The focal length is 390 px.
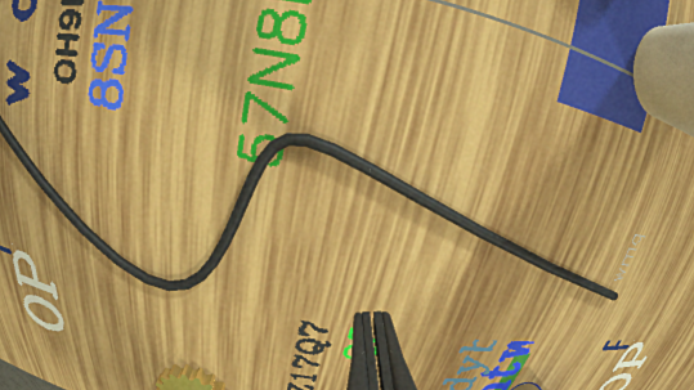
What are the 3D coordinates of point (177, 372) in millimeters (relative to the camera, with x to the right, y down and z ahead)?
(-95, 101, 190)

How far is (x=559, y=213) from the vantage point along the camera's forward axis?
167 mm

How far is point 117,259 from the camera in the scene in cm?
16.4

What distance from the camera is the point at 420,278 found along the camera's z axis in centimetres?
17.6

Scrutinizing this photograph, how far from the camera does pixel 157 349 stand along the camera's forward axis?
190mm

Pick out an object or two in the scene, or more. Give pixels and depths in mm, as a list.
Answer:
- gear (196, 385): 189 mm

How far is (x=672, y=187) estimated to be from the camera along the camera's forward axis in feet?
0.541

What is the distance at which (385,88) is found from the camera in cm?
14.5

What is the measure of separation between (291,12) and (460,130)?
0.081m

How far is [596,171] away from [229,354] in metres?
0.208

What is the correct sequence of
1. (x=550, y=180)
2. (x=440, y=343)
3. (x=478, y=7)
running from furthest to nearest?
(x=440, y=343)
(x=550, y=180)
(x=478, y=7)

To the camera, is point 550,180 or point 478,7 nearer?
point 478,7

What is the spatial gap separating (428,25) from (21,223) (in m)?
0.225

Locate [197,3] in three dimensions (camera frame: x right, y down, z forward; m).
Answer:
(-0.057, -0.073, 0.130)

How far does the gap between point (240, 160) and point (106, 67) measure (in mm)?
72

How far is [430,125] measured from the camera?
15.0cm

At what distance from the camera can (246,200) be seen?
0.505 ft
